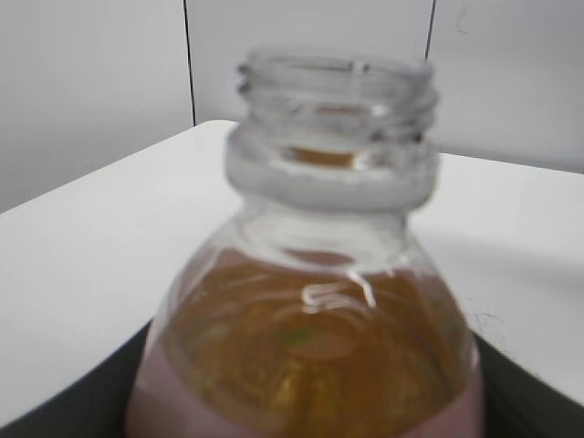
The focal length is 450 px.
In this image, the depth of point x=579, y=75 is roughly 53.8 cm.
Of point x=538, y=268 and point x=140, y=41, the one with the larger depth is point x=140, y=41.
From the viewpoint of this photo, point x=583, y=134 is 56.3 cm away.
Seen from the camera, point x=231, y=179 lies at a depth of 52.0 cm.
